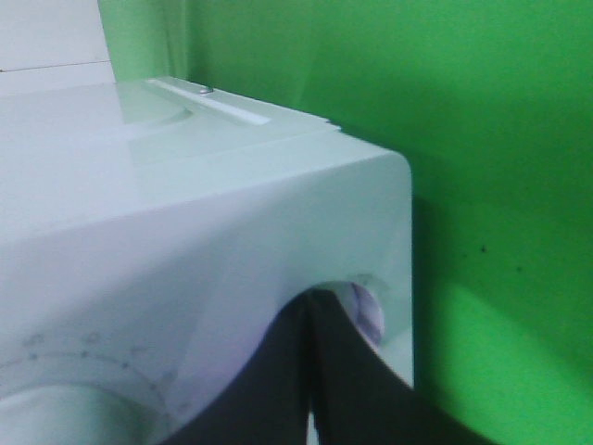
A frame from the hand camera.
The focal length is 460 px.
Depth order question: does the point at (x=278, y=82) come after the round button at (x=366, y=311) going away from the camera? Return a boolean. -> True
What distance separates the point at (x=372, y=196) from the camera? Tell me briefly. -> Roughly 11.1 cm.
What's the camera's distance to the point at (x=28, y=319)? Tell me briefly. -> 8.2 cm, roughly.
